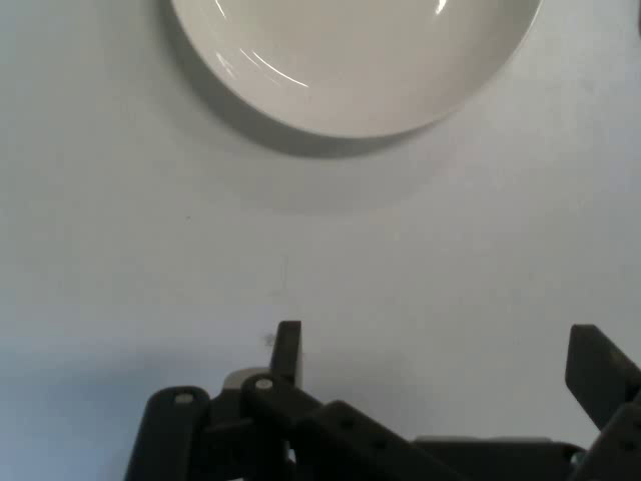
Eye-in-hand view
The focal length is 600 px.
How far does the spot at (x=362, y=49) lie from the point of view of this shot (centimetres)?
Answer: Its depth is about 28.8 cm.
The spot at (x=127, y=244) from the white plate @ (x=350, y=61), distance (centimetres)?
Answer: Roughly 13.8 cm.
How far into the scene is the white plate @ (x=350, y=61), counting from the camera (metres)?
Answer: About 0.287 m.
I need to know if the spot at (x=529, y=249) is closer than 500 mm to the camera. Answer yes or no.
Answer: Yes
